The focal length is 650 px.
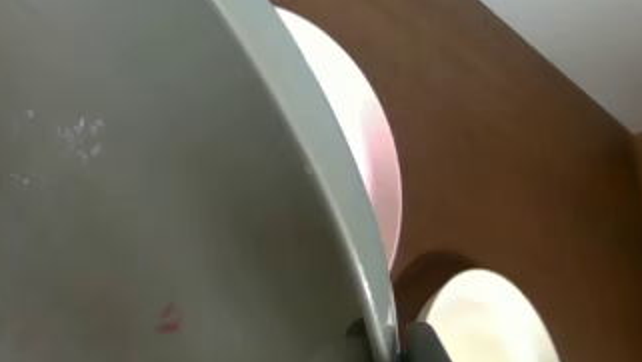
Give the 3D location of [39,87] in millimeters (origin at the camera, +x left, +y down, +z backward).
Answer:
(42, -14, -101)

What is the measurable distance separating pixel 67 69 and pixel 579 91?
799 mm

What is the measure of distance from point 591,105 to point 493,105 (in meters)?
0.27

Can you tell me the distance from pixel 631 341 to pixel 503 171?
25.0cm

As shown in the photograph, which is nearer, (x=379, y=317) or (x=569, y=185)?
(x=379, y=317)

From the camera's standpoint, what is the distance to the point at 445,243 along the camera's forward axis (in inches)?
19.31

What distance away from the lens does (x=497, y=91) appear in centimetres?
63.2

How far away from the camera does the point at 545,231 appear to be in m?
0.61

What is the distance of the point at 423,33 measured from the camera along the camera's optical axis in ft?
1.85

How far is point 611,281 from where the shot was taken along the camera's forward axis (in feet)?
2.23

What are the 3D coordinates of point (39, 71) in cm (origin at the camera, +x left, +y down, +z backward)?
(4.2, -1.7, -10.0)

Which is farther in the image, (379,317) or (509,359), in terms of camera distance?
(509,359)

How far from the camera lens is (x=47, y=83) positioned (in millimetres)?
100

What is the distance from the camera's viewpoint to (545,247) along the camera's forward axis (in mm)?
599

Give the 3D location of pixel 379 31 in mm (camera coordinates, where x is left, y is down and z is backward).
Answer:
(-48, -123, -520)

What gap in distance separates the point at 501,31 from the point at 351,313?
647mm

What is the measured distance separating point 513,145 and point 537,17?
172 mm

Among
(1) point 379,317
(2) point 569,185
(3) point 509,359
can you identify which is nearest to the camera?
(1) point 379,317

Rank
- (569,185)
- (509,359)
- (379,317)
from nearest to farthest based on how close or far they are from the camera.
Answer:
(379,317), (509,359), (569,185)

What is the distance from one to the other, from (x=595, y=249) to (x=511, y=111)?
0.18m

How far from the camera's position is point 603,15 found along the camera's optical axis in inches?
26.69

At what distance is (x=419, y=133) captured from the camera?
51.3cm
